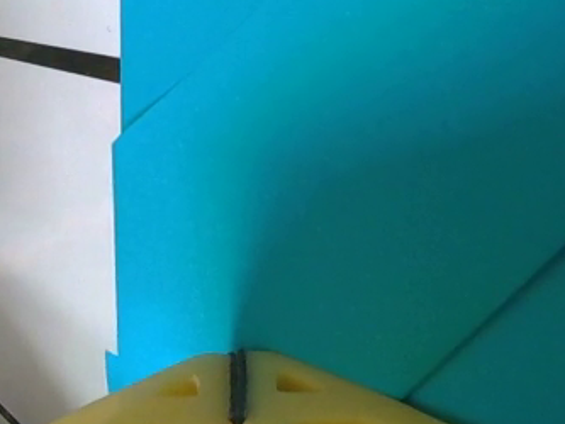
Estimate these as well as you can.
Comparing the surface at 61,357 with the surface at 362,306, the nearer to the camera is the surface at 362,306.
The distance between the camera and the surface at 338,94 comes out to three inches.
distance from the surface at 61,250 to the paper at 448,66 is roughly four inches
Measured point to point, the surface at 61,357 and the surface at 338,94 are four inches apart.
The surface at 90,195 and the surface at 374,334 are two inches apart.
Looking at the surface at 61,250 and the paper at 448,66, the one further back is the surface at 61,250.
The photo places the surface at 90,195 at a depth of five inches.
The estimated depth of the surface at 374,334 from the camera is three inches.
